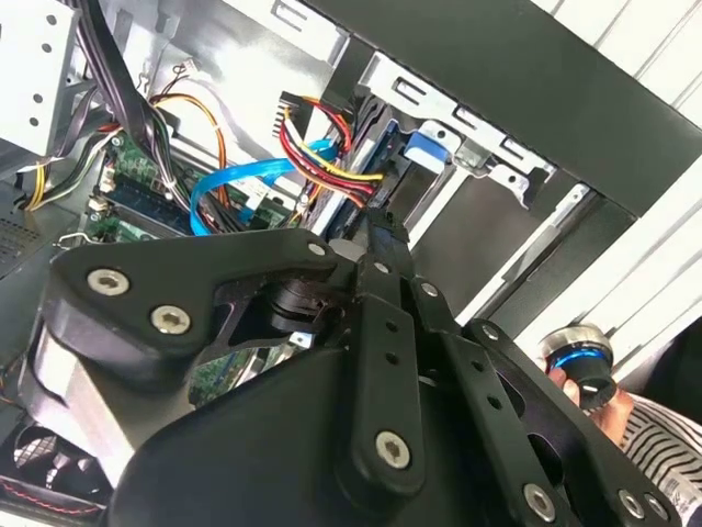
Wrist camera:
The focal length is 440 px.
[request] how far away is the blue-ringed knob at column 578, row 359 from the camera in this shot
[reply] 40.4 cm
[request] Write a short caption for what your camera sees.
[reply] A black robot gripper reaches over the open insides of a computer while a hand holds a round device nearby.
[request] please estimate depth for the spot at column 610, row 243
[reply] 17.5 cm
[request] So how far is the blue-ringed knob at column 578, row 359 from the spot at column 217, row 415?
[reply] 42.0 cm
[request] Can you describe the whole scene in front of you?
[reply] Your black gripper fills the lower part of the view, above an open metal computer case with green circuit boards and bundles of colourful wires. On the right, a person in a striped sleeve holds a round black and silver device with a glowing blue ring. Behind it is a white ridged surface.
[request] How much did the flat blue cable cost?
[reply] Can't tell from a photo.
